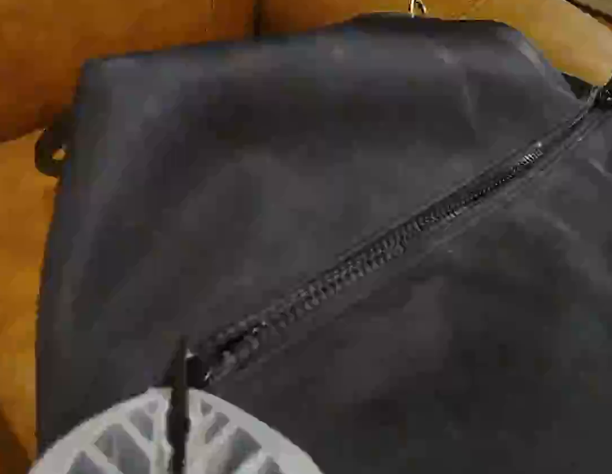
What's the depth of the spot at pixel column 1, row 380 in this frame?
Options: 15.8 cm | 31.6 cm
31.6 cm
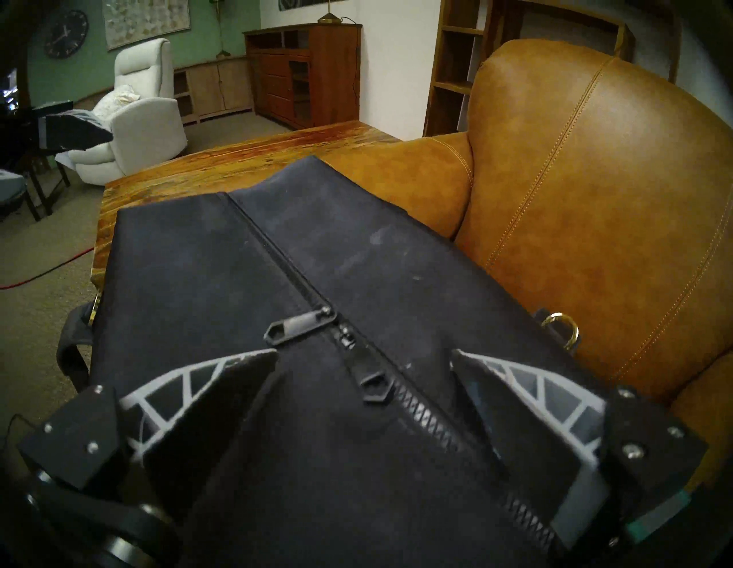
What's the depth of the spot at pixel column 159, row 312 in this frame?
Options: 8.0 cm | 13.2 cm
13.2 cm
